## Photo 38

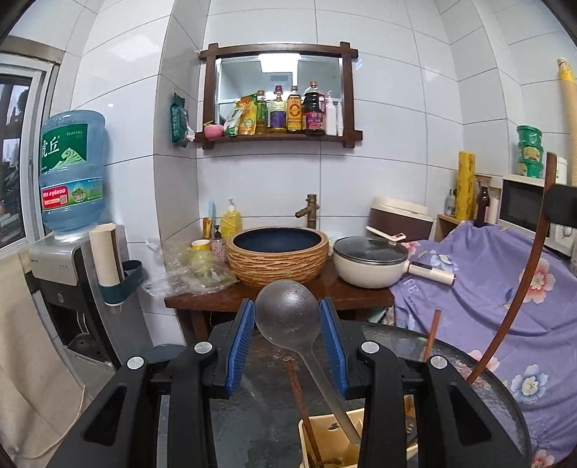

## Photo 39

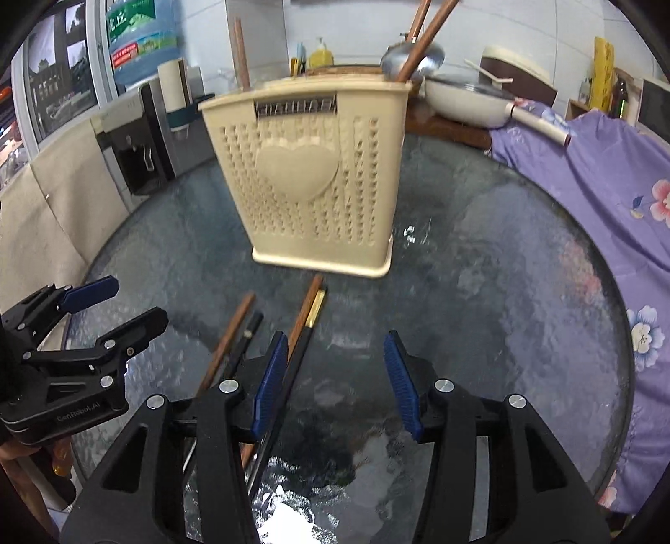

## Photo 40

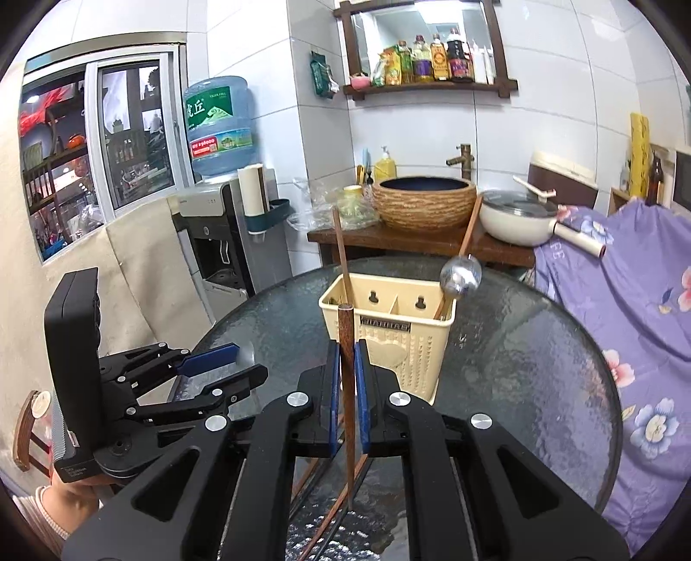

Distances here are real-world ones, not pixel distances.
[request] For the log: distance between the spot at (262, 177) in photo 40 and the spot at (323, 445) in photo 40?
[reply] 87.6cm
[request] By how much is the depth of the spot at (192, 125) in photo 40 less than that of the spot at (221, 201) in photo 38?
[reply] 35.9cm
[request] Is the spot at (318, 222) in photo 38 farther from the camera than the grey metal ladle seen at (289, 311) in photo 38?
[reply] Yep
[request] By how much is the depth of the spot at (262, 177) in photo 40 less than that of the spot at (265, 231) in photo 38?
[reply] 21.3cm
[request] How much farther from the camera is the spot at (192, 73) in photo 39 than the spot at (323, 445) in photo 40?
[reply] 54.3cm
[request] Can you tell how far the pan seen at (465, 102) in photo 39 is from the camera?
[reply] 49.9cm
